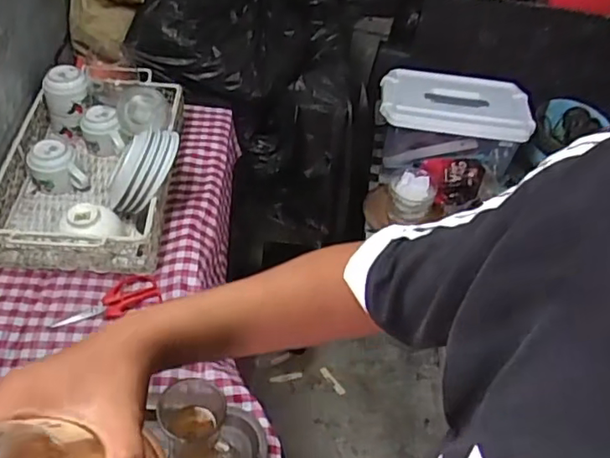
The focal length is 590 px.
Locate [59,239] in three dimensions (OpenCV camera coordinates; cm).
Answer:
(-34.7, 1.5, 81.5)

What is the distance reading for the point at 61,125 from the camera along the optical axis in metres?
1.045

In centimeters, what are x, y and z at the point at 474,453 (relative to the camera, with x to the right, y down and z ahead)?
(8.1, 10.8, 28.7)

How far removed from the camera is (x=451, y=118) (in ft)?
4.997

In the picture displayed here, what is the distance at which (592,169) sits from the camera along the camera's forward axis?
11.00 inches

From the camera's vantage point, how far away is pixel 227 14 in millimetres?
1237

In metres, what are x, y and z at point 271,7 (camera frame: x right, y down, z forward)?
(-0.075, -0.500, 1.324)

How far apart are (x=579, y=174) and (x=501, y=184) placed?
1358 millimetres

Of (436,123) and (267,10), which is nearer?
(267,10)

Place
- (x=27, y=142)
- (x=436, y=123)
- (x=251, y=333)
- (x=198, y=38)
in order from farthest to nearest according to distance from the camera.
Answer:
(x=436, y=123), (x=198, y=38), (x=27, y=142), (x=251, y=333)

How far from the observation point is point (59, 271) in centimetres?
86.3

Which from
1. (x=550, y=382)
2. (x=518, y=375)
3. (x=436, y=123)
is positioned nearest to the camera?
(x=550, y=382)

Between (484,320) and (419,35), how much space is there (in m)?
1.402

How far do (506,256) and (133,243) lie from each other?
0.618m

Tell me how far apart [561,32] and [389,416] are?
1.105 metres

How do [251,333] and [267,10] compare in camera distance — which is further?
[267,10]

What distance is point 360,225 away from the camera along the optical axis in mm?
1423

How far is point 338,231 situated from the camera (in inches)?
54.68

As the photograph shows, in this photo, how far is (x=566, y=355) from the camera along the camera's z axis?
0.258 metres

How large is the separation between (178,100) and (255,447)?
2.041ft

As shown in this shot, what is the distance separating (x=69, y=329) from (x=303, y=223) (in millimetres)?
657

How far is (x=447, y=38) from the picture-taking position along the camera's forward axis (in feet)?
5.254

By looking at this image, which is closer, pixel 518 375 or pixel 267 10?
pixel 518 375
